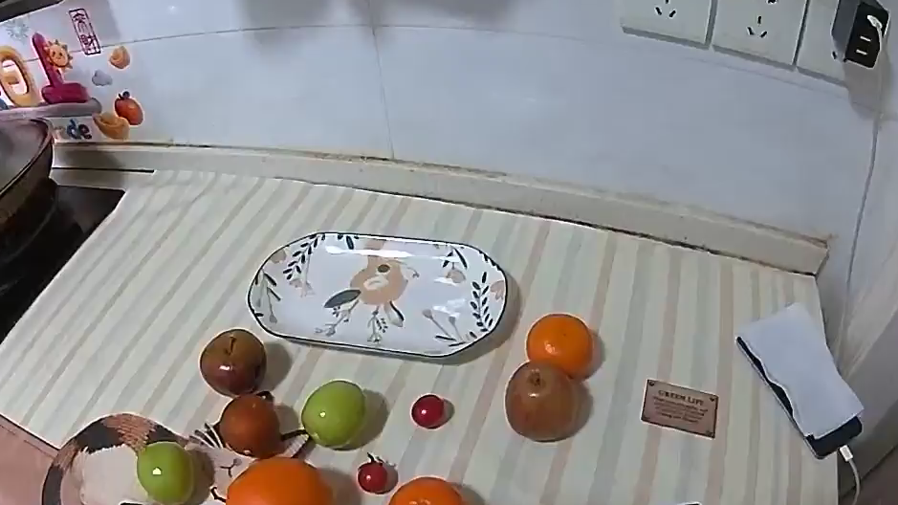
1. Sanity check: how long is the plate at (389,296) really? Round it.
~0.28m
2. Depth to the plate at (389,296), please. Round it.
~0.63m
